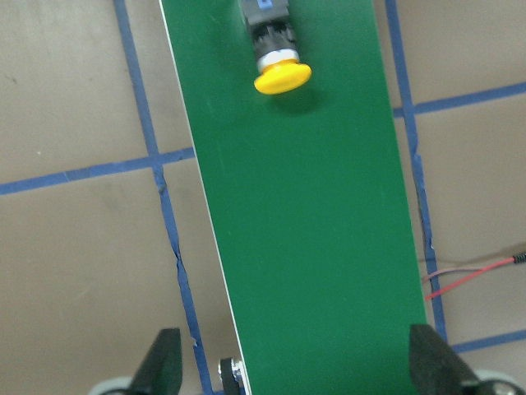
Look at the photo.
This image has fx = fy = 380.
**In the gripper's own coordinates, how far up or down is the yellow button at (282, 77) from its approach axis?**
12.7 centimeters up

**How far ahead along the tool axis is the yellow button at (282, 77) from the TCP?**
about 9.6 centimeters

